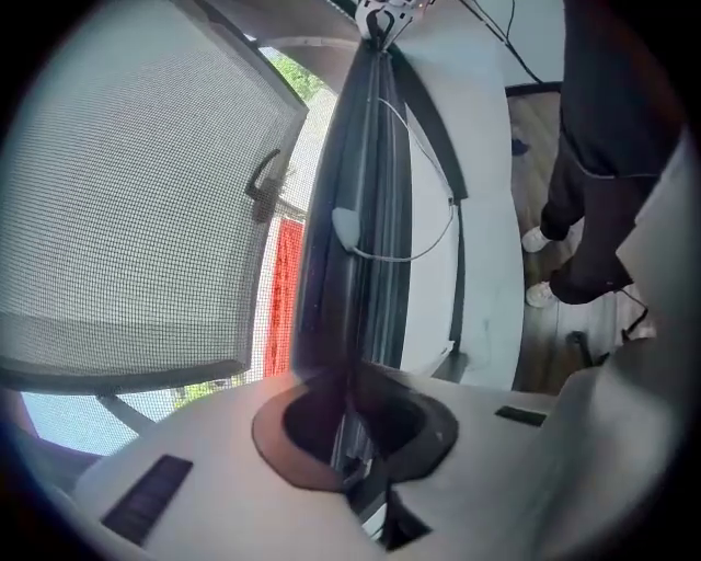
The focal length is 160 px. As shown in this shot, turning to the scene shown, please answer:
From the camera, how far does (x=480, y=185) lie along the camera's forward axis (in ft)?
2.410

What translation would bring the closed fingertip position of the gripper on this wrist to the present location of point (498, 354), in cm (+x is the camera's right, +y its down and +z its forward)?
(70.3, 31.0, 49.2)

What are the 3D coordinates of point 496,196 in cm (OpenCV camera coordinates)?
(82.9, -47.5, 70.7)

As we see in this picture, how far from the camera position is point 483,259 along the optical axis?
73.5 cm

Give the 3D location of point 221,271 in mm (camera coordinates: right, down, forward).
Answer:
(-273, -18, 295)

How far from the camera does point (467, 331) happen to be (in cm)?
72.2

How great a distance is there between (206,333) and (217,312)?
49 mm

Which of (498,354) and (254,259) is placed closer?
(254,259)

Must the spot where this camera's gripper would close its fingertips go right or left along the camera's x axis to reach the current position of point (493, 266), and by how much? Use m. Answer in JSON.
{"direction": "right", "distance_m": 0.720}

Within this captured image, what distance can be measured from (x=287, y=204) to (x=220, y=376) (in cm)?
42.6

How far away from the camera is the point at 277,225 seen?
0.373 m

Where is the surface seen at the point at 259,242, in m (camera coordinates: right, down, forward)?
(-0.211, -0.084, 0.343)

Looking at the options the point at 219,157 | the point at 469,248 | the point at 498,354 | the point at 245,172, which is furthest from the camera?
the point at 469,248

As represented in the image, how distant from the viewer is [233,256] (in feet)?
1.041

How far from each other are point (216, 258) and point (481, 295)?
1038 millimetres

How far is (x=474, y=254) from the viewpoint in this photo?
2.508ft

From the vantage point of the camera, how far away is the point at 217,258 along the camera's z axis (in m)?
0.285

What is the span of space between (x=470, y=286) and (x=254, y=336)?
94.1cm

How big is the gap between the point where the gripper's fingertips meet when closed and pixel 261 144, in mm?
529

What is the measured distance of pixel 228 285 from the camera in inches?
12.21

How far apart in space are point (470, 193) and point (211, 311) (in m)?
1.258

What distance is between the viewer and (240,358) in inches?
12.16

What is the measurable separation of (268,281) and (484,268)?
0.956 meters

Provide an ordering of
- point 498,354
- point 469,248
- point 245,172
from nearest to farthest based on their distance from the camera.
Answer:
point 245,172, point 498,354, point 469,248

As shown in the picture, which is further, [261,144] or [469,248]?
[469,248]

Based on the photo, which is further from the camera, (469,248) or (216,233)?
(469,248)

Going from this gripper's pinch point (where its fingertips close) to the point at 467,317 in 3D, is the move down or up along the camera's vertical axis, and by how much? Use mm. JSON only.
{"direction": "down", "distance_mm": 139}
